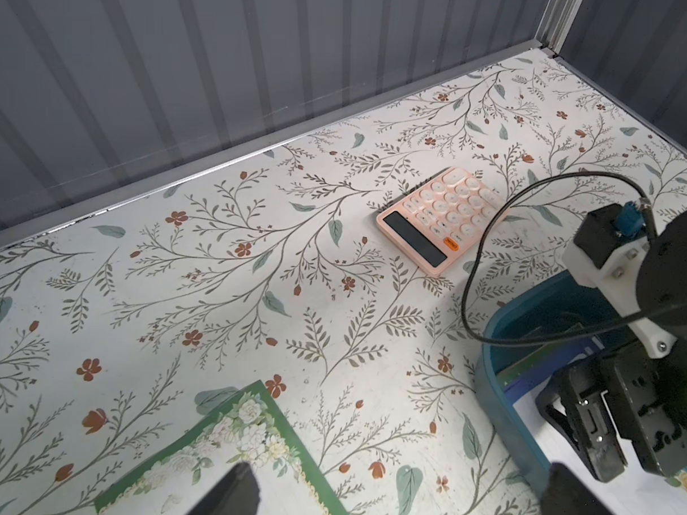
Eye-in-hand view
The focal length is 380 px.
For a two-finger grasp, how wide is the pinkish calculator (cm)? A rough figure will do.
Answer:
roughly 9 centimeters
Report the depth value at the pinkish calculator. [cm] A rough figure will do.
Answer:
roughly 40 centimeters
